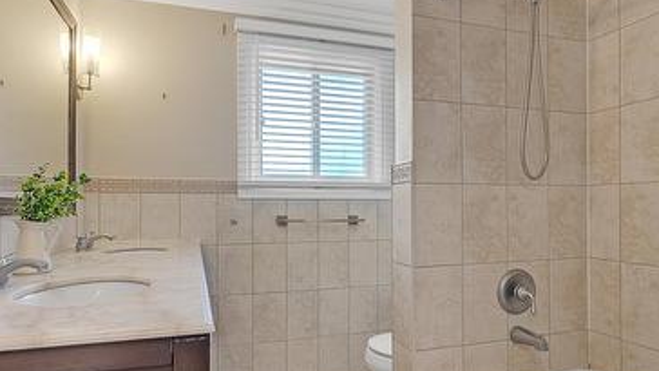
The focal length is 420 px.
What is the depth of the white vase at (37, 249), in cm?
142.4
